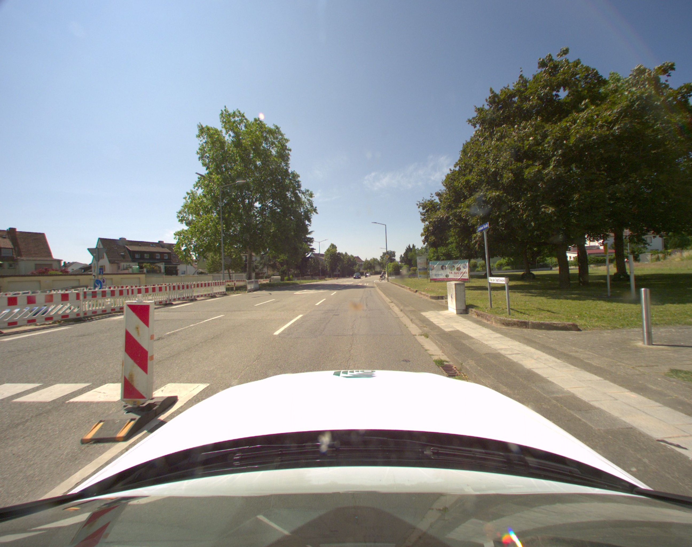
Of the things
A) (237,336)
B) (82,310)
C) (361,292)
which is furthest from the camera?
(361,292)

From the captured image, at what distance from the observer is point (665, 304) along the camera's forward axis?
710 centimetres

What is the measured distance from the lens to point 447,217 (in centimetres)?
1404

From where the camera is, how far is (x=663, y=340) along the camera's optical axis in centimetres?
434

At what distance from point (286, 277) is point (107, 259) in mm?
36698

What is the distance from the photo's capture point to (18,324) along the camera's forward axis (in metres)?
7.72

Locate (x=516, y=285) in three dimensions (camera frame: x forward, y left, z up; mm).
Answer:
(17077, -10939, -903)

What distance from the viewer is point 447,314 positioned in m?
8.17

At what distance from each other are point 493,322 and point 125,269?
71.2 m

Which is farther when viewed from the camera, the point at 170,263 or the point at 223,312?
the point at 170,263

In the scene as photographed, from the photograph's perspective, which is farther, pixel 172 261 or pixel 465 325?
pixel 172 261

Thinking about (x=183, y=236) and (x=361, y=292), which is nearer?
(x=361, y=292)

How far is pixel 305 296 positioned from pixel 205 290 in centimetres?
660

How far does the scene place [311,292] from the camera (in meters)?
21.6

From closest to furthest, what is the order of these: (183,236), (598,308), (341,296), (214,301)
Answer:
(598,308), (214,301), (341,296), (183,236)

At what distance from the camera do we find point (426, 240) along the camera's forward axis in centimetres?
1795

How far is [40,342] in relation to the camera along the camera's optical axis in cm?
609

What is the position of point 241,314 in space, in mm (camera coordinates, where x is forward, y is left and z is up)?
(10009, 4241, -1608)

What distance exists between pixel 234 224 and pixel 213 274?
30846 mm

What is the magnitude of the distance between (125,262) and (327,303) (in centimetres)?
6357

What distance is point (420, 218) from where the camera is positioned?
55.8ft

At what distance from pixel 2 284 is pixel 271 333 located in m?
41.6

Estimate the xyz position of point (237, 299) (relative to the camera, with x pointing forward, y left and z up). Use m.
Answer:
(15.86, 6.94, -1.68)
